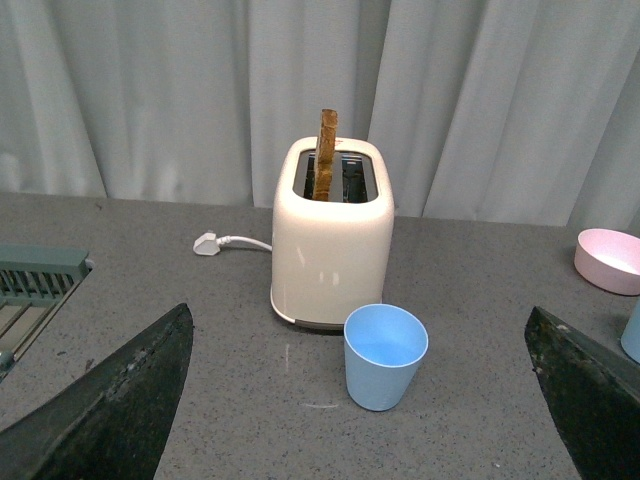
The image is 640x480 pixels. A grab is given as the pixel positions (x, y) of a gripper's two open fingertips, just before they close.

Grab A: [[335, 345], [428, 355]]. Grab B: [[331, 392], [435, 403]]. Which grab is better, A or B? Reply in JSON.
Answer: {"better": "A", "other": "slips"}

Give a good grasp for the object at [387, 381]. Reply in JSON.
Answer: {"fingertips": [[335, 343], [428, 365]]}

